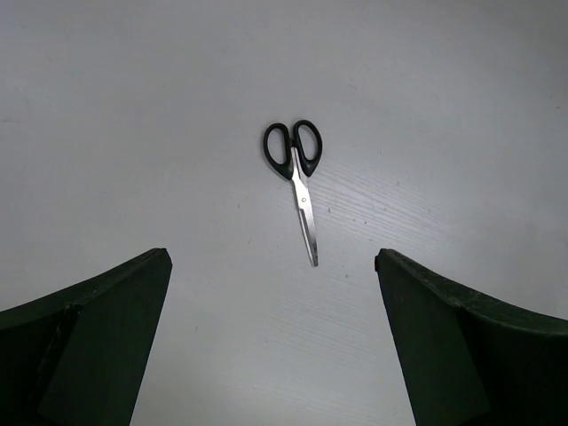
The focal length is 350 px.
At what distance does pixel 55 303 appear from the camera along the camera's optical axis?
0.280 ft

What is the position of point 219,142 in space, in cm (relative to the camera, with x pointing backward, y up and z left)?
(-36.1, 7.9, 6.9)

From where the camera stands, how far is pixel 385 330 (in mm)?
375

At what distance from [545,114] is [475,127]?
10.9 centimetres

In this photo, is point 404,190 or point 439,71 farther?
point 439,71

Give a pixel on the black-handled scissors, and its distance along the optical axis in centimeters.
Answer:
[297, 173], 37.0 centimeters

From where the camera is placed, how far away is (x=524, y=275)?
415 millimetres

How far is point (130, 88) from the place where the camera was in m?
0.35

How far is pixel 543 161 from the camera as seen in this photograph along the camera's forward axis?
43.7cm

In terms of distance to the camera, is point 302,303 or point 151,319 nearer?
point 151,319

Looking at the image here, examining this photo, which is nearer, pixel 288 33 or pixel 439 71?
pixel 288 33

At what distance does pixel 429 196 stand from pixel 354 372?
0.21 meters

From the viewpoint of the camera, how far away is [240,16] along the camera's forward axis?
380 millimetres

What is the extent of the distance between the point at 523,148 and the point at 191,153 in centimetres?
40.4

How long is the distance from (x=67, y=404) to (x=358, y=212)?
33.3cm

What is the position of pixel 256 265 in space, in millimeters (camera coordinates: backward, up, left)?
(-356, -49, 30)

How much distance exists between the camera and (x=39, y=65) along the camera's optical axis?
0.34 m

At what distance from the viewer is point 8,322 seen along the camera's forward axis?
0.232ft
